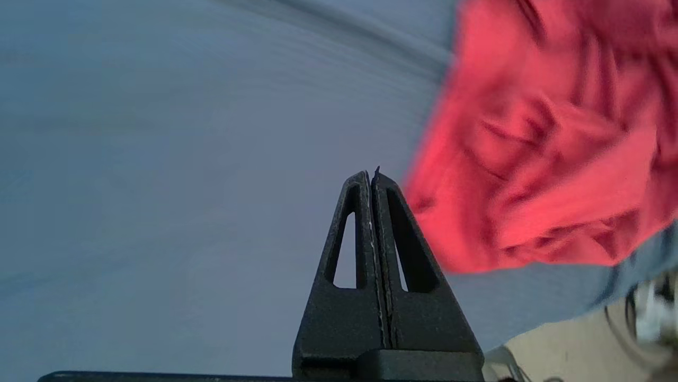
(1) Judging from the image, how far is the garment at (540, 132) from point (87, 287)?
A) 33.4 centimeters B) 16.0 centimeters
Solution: A)
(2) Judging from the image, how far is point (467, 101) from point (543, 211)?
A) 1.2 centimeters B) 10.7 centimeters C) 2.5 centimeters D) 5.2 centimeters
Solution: B)
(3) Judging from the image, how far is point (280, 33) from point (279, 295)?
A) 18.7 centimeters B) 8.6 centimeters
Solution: A)
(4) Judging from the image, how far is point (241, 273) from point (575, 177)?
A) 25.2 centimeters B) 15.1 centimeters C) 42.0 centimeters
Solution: A)
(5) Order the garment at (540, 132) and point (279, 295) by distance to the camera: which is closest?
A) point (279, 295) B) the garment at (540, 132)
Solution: A)
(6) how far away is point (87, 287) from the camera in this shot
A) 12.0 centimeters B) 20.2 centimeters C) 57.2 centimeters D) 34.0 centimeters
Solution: B)
